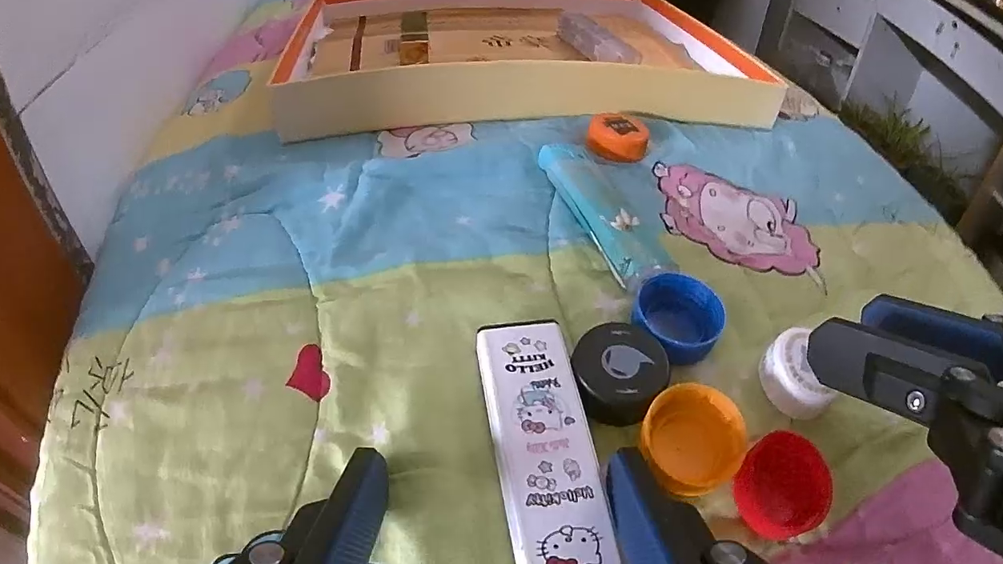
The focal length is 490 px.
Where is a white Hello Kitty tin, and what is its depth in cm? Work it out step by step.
Position in the image: (546, 453)
Edge pixels: (496, 467), (594, 447)
Span in pixels = √((594 − 496)² + (467 − 447)²) = 100 px
True span ≈ 2.5 cm
Depth = focal length × true span / span in pixels = 490 × 2.5 / 100 = 12.2 cm
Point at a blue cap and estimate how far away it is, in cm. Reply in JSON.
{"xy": [678, 321], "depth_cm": 15.8}
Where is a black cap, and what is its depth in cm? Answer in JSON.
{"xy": [619, 369], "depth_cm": 13.5}
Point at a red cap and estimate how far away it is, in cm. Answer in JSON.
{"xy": [782, 485], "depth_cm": 11.9}
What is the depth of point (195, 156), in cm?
21.5
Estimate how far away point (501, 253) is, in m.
0.18
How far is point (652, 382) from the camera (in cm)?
13.3
